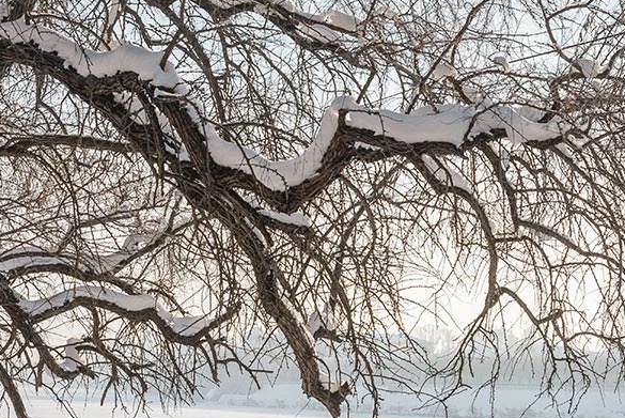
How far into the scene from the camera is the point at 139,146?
251 inches

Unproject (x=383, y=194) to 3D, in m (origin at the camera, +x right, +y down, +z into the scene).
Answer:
(0.41, -0.08, 6.46)

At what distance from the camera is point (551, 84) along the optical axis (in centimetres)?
609

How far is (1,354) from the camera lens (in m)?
8.16

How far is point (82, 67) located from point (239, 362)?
2.25 m

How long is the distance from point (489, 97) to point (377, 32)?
92 centimetres

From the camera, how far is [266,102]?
718 centimetres

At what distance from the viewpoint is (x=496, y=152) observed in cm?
629

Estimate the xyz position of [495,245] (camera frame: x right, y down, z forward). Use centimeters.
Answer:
(100, 21, 610)

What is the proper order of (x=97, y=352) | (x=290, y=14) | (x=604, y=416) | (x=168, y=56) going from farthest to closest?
(x=604, y=416)
(x=97, y=352)
(x=290, y=14)
(x=168, y=56)

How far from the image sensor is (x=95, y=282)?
820 centimetres

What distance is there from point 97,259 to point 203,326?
1121 millimetres

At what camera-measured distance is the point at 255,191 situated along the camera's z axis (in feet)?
20.2

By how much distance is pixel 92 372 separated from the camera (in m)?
8.32

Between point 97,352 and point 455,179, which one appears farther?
point 97,352

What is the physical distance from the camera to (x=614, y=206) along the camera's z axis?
21.6ft

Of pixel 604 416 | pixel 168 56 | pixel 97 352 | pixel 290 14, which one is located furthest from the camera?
pixel 604 416

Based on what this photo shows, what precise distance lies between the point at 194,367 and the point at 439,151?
273 centimetres

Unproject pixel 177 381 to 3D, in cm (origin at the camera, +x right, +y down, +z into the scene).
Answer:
(-104, 133, 824)

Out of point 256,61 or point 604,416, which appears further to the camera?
point 604,416

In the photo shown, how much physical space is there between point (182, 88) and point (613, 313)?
9.71ft

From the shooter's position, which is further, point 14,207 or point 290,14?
point 14,207

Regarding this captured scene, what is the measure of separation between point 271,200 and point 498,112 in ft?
4.29
